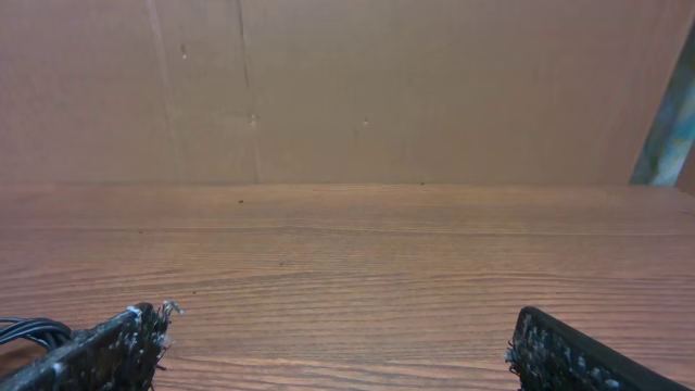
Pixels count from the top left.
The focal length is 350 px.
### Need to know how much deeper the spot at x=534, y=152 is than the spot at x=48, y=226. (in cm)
Close to 9.1 cm.

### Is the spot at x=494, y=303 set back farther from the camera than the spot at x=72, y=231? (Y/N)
N

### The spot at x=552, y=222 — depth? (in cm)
About 50.4 cm.

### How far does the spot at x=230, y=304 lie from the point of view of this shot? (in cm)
It's about 36.3 cm away.

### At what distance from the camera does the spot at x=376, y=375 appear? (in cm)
28.6 cm.

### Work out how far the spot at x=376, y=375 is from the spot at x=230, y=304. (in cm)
Close to 16.6 cm.

